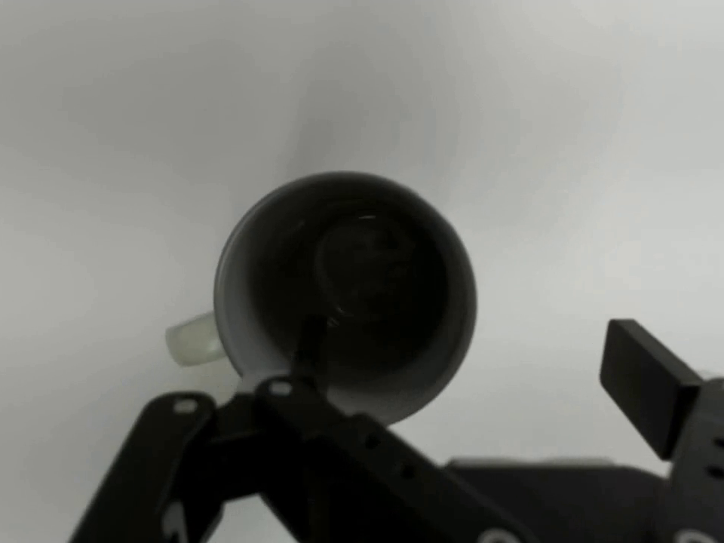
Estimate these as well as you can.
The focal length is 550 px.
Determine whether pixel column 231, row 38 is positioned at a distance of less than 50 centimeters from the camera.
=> yes
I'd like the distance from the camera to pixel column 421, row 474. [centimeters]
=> 8.5
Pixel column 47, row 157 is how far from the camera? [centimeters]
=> 30.7
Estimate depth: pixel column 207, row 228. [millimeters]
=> 305
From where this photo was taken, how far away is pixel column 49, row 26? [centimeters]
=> 29.8
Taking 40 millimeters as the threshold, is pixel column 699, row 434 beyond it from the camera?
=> yes
